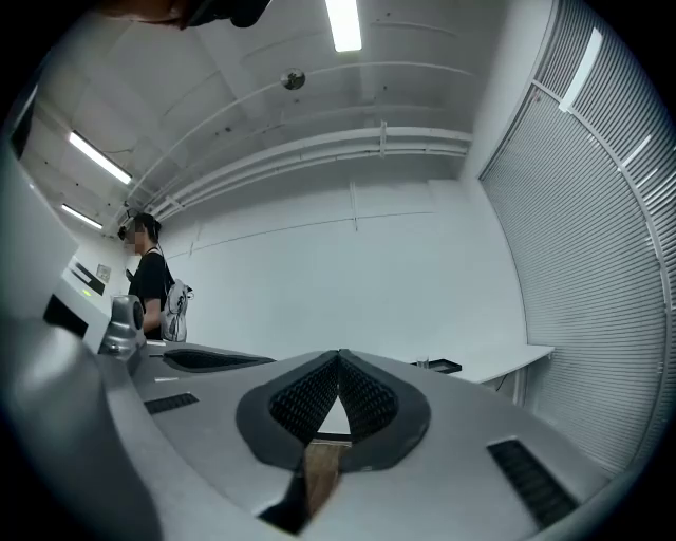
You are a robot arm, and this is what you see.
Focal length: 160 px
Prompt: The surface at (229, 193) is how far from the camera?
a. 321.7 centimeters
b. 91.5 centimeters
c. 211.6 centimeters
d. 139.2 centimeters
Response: c

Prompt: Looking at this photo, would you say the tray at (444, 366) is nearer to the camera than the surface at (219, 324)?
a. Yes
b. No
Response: a

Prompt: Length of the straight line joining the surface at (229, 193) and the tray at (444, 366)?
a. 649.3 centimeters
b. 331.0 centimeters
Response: b

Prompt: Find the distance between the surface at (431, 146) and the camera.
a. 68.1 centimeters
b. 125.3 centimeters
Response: b

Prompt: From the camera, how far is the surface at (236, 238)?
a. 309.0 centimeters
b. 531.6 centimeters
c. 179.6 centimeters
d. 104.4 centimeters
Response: c

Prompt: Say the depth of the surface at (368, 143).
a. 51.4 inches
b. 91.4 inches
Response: a

